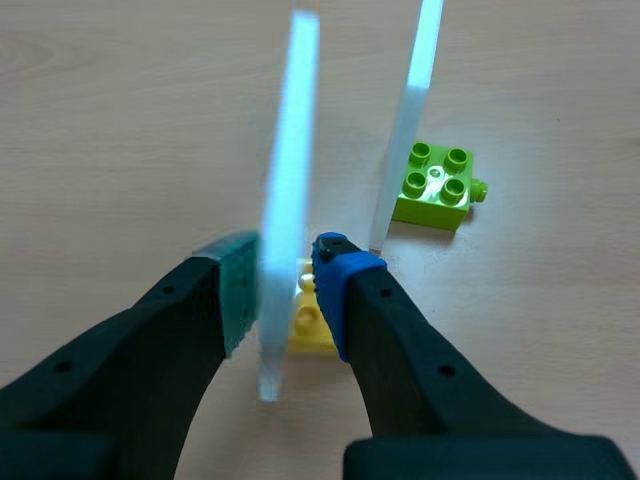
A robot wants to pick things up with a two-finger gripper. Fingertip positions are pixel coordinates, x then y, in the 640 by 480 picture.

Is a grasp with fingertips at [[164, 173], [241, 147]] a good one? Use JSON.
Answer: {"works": false, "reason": "misses"}

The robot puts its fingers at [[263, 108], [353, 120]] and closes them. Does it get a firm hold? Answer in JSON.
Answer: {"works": true}

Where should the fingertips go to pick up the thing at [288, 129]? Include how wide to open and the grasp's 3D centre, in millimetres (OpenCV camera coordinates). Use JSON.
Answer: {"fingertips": [[271, 119], [343, 118]], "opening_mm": 32, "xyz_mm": [-9, -52, 172]}

